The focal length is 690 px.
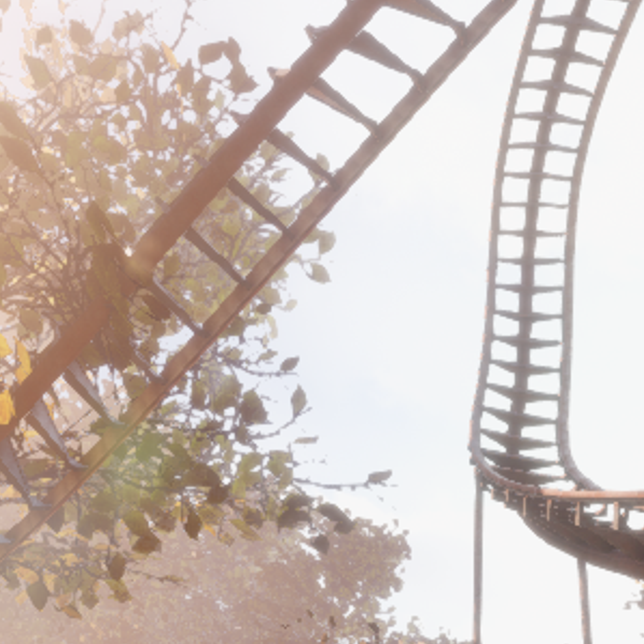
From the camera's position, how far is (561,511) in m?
14.2

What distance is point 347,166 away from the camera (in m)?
9.64

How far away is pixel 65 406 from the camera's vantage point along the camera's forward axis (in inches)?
2380

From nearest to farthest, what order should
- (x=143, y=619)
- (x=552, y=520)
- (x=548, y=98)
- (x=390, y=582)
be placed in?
(x=552, y=520)
(x=548, y=98)
(x=390, y=582)
(x=143, y=619)

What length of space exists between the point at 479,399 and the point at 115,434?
444 inches

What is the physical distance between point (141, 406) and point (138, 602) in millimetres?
56657

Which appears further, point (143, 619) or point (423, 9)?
point (143, 619)

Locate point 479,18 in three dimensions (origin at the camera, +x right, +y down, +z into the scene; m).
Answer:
(2.16, -4.25, 9.92)

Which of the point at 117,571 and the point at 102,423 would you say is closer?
the point at 102,423

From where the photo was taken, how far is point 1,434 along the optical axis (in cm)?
976

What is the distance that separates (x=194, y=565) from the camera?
64.8m

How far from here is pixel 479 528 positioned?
14783 millimetres

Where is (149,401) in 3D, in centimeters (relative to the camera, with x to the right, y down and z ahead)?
(-251, 115, 975)

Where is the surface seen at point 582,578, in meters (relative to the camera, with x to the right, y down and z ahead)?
(5.21, 5.20, 14.37)

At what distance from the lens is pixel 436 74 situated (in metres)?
9.72

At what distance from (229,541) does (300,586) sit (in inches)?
1889

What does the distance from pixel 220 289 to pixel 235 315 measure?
7.01m

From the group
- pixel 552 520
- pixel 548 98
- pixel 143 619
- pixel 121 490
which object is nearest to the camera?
pixel 552 520

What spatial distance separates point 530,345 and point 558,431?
3370 mm

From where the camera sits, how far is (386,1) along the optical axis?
31.6 feet

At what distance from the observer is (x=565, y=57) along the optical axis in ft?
61.3

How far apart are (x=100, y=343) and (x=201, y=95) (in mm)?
6977

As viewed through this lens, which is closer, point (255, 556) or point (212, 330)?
point (212, 330)
